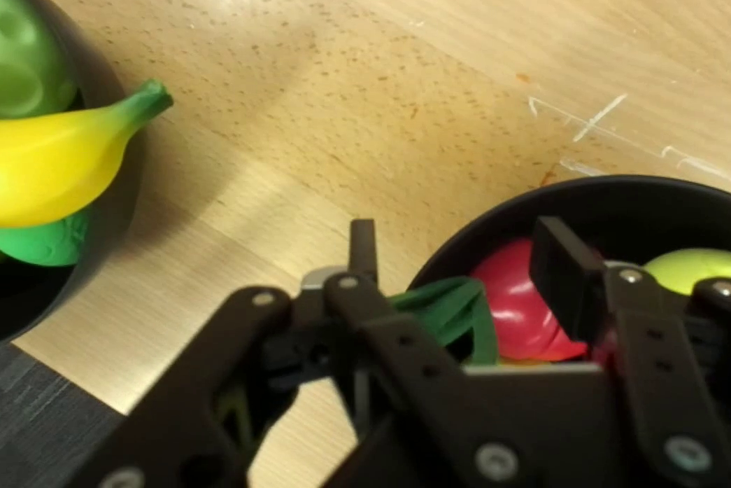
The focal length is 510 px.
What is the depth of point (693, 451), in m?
0.07
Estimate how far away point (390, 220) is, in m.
0.24
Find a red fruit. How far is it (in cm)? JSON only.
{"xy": [531, 335], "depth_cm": 19.3}
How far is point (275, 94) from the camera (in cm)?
24.8
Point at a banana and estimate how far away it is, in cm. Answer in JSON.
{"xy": [24, 170], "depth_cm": 17.2}
